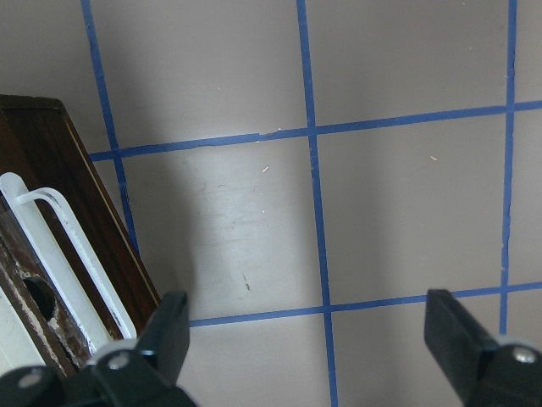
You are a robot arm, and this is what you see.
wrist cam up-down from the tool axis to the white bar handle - 7 mm up
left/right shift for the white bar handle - 223 mm left
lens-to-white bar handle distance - 318 mm
